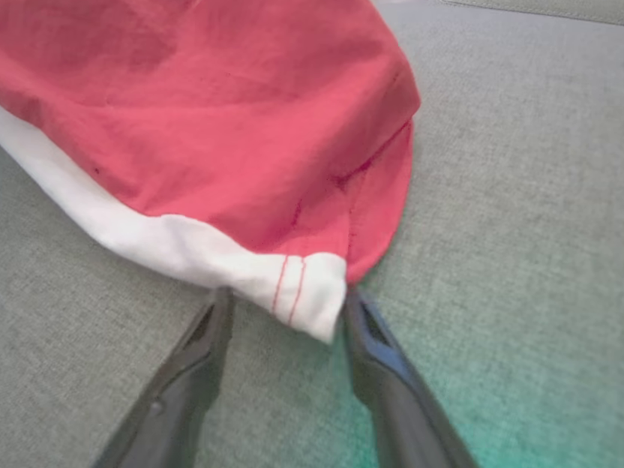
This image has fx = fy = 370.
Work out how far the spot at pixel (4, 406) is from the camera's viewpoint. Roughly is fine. 10 centimeters
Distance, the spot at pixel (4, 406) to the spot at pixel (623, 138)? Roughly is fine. 24 centimeters
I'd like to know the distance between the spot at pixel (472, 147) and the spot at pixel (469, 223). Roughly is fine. 4 centimeters
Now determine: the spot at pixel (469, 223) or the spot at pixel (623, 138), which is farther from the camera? the spot at pixel (623, 138)
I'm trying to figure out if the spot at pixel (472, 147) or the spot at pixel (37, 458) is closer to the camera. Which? the spot at pixel (37, 458)
